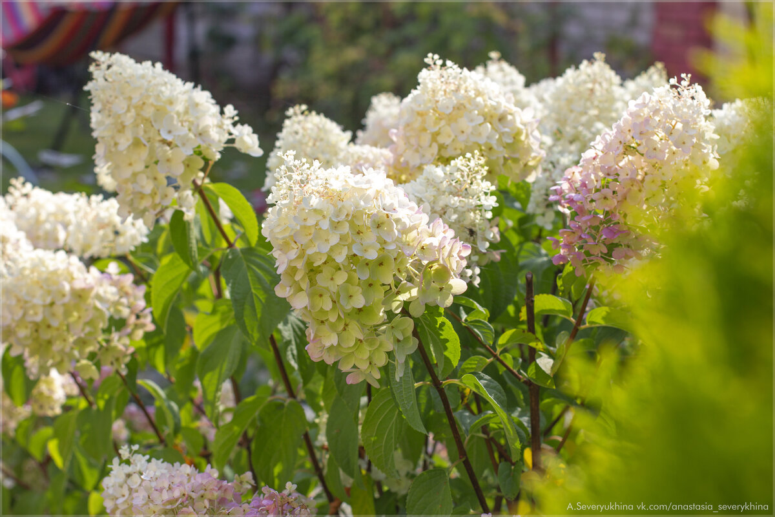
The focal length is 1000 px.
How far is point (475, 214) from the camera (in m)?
0.911
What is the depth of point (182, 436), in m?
1.209
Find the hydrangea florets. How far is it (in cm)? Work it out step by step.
Pixel: (357, 263)
Endpoints: (292, 154), (408, 352)
Span in the image = √((408 - 292)² + (352 - 154)²) = 229 px
True span ≈ 18.1 cm
Depth = focal length · true span / span in the image = 1000 · 18.1 / 229 = 79.0 cm
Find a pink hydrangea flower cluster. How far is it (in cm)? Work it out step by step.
Pixel: (634, 177)
Endpoints: (559, 263), (702, 90)
Span in the image = √((702 - 559)² + (263 - 90)²) = 224 px
True span ≈ 19.3 cm
Depth = focal length · true span / span in the image = 1000 · 19.3 / 224 = 86.2 cm
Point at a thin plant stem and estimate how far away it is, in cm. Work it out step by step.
Pixel: (532, 386)
Endpoints: (527, 271), (538, 471)
Span in the image = √((538 - 527)² + (471 - 271)²) = 200 px
True span ≈ 18.6 cm
Depth = focal length · true span / span in the image = 1000 · 18.6 / 200 = 93.0 cm
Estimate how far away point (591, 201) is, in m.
0.861
